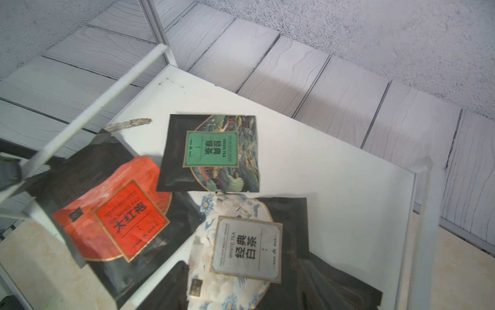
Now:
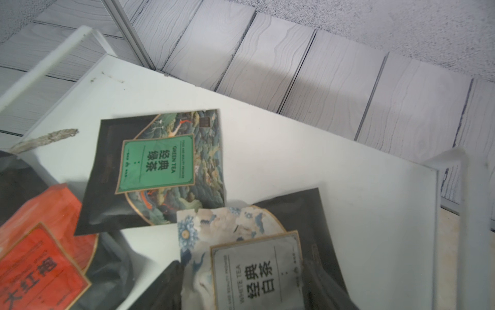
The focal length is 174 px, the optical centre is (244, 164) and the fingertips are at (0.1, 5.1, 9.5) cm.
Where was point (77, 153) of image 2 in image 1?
[152, 136]
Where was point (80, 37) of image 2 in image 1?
[159, 53]
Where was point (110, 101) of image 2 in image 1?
[174, 101]
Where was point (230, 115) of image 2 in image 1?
[264, 120]
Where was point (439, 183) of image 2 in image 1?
[415, 185]
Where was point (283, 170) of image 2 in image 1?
[302, 163]
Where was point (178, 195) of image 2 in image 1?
[227, 173]
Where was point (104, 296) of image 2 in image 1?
[178, 231]
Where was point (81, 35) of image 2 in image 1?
[159, 51]
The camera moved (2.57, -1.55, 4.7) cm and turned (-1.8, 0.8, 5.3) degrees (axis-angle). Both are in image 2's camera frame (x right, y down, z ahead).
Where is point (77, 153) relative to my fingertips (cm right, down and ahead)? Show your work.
In image 1: (152, 136)
Lens distortion: small
Without the rotation = (152, 136) rotated by (1.8, -0.8, -5.3) degrees = (146, 139)
Parallax in x = 146 - 77 = 69 px
Pixels from centre = 146 - 244 = -98 px
Depth = (focal length * move right - pixels from centre * move ahead) / parallax = (174 * 2.57 - (-98) * 4.7) / 69 = (447.18 - (-460.6)) / 69 = 907.78 / 69 = 13.2 cm
Right of the camera = (x - centre x) * depth / focal length = (77 - 244) * 13.2 / 174 = -12.7 cm
Down from the camera = (y - centre y) * depth / focal length = (153 - 164) * 13.2 / 174 = -0.8 cm
From the fingertips = (right, down, depth) - fingertips = (-12.7, -0.8, 13.2) - (0.1, 5.1, 9.5) = (-12.8, -5.9, 3.7) cm
Between the fingers? no
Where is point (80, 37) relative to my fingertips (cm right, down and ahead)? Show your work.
In image 1: (159, 53)
Lens distortion: small
Without the rotation = (159, 53) rotated by (1.8, -0.8, -5.3) degrees = (144, 53)
Parallax in x = 144 - 80 = 64 px
Pixels from centre = 144 - 244 = -100 px
Depth = (focal length * move right - pixels from centre * move ahead) / parallax = (174 * 2.57 - (-100) * 4.7) / 64 = (447.18 - (-470)) / 64 = 917.18 / 64 = 14.3 cm
Right of the camera: about -13.5 cm
Down from the camera: about -9.8 cm
From the fingertips = (right, down, depth) - fingertips = (-13.5, -9.8, 14.3) - (0.1, 5.1, 9.5) = (-13.6, -14.9, 4.8) cm
Between the fingers? no
